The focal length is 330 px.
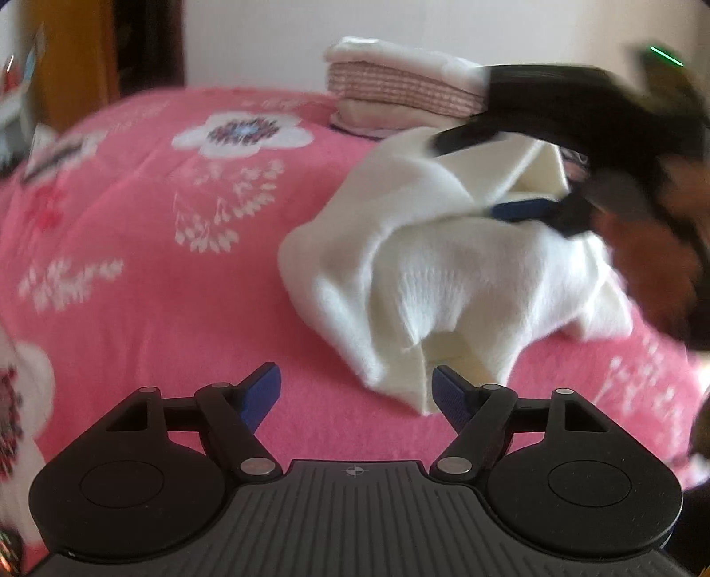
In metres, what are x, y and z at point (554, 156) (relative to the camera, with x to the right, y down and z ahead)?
(0.204, -0.139, 0.274)

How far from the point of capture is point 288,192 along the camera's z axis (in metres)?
0.386

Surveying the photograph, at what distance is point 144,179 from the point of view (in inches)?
15.22

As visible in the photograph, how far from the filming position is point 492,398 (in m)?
0.092

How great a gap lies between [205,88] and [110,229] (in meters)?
0.678

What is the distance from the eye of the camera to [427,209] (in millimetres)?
220

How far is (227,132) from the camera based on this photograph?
1.675 ft

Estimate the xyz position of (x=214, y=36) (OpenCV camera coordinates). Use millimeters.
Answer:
(-716, -1310, 1206)

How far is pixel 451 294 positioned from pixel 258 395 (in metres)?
0.149

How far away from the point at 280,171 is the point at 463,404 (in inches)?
15.74

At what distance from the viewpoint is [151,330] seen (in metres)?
0.239

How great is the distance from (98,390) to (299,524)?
249mm

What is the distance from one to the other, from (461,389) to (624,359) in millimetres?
297

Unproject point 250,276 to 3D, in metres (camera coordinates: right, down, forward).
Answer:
(-0.095, -0.015, 0.292)

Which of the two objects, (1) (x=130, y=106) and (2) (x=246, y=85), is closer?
(1) (x=130, y=106)

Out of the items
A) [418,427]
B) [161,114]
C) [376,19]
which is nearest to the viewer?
[418,427]

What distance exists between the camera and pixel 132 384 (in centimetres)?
20.7

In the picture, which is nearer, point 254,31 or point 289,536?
point 289,536

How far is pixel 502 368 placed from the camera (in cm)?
21.6

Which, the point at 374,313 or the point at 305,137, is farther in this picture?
the point at 305,137

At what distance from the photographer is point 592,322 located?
0.864 ft

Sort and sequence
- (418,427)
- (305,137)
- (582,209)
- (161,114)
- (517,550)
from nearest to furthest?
(517,550) < (582,209) < (418,427) < (305,137) < (161,114)

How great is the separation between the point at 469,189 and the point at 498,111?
108 millimetres
